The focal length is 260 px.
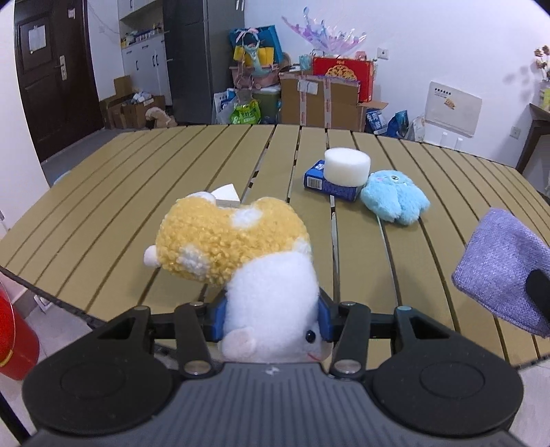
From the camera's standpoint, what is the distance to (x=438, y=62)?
1.296 meters

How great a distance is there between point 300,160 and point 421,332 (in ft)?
1.289

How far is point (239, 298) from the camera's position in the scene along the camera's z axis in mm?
116

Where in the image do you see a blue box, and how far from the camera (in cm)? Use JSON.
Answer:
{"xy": [330, 182], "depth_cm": 32.3}

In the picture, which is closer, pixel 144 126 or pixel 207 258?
pixel 207 258

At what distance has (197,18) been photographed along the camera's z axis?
1444 mm

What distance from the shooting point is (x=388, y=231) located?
0.289 metres

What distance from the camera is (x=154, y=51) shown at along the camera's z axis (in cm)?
210.4

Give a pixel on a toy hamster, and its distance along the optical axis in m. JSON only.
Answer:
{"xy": [241, 261], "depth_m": 0.134}

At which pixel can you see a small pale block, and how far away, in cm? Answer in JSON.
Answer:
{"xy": [227, 196], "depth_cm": 31.2}

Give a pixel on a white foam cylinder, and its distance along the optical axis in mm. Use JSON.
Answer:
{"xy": [347, 166], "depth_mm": 301}

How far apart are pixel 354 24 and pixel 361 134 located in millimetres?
1681

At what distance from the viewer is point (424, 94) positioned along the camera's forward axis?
1508 millimetres

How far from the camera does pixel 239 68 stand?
175.8 centimetres

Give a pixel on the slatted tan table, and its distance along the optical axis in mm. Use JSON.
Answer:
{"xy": [103, 192], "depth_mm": 375}

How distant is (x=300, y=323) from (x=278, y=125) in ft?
1.839

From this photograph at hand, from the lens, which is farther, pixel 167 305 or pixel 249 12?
pixel 249 12

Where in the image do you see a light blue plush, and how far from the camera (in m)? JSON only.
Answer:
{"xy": [395, 196], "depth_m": 0.291}

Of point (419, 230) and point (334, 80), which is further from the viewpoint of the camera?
point (334, 80)

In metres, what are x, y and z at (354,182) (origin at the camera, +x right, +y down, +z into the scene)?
(0.101, -0.061, 0.307)

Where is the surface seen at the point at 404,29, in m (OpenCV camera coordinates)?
(0.969, -1.495, 1.273)

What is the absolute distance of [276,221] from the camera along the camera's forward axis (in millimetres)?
146
